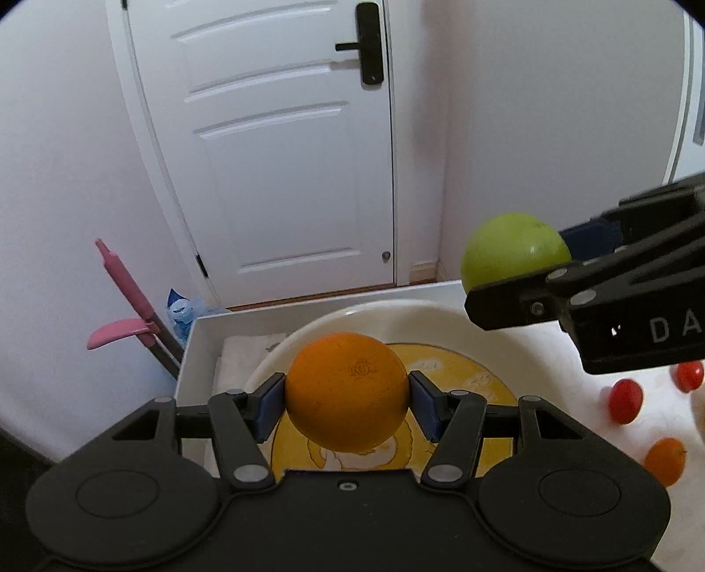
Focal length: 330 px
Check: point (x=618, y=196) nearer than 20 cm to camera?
Nope.
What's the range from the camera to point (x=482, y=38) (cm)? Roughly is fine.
About 57 cm.
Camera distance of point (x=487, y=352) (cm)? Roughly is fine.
About 21 cm.
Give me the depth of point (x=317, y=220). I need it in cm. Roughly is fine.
About 115 cm.
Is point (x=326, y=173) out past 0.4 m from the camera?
Yep.
